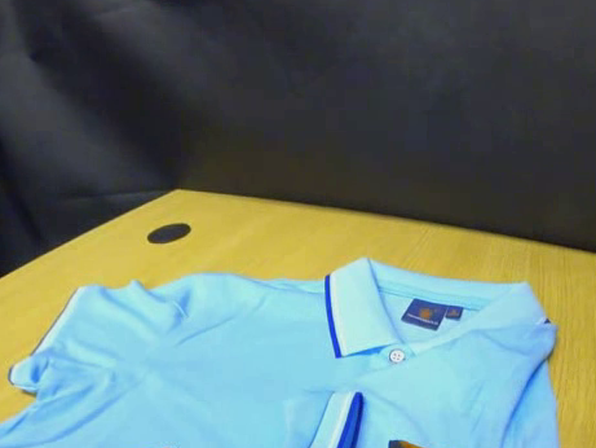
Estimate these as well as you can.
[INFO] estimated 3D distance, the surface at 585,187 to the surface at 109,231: 58 centimeters.
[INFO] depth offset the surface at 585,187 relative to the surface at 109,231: -19 centimeters.
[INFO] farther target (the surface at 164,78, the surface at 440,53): The surface at 164,78.
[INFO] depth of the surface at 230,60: 46 centimeters.
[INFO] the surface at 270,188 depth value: 54 centimeters.
